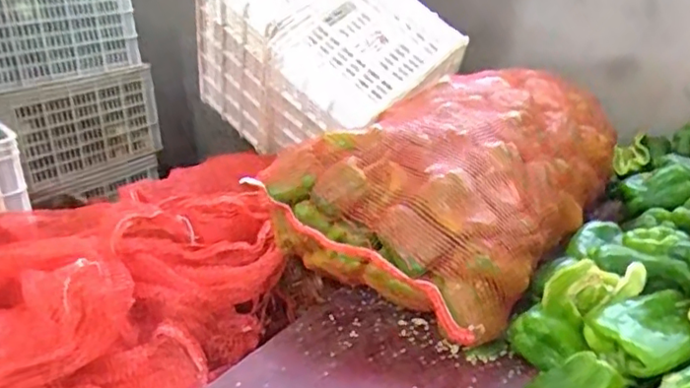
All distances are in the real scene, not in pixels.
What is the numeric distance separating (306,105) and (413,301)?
0.56 meters

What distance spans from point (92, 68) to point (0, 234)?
2.085 ft

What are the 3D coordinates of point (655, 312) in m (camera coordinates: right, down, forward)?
(0.353, 0.135, 0.704)

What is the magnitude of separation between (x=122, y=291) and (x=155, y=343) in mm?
100

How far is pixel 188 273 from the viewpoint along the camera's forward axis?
108.3 cm

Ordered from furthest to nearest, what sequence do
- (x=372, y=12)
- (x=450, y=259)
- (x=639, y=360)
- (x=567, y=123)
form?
(x=372, y=12), (x=567, y=123), (x=450, y=259), (x=639, y=360)

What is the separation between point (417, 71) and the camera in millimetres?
1232

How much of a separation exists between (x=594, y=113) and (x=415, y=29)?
416 mm

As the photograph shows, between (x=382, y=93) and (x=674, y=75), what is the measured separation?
628mm

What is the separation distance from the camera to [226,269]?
3.600 ft

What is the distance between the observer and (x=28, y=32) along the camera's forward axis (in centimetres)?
152.5

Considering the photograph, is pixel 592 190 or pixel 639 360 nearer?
pixel 639 360

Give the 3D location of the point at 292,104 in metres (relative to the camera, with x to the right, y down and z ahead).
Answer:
(-0.115, -0.194, 1.351)

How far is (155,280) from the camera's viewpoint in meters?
1.07

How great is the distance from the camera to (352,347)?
34.47 inches

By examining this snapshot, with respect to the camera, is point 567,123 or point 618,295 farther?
point 567,123

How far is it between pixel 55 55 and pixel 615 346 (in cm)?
150.2

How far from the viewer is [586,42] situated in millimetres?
1386

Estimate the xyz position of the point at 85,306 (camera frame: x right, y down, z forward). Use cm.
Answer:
(-36.6, 15.9, 87.3)

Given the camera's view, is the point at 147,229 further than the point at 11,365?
Yes

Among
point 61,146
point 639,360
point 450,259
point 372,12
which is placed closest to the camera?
point 639,360

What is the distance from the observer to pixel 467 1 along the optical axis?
138.1 centimetres

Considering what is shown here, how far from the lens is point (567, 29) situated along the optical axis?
1386 mm
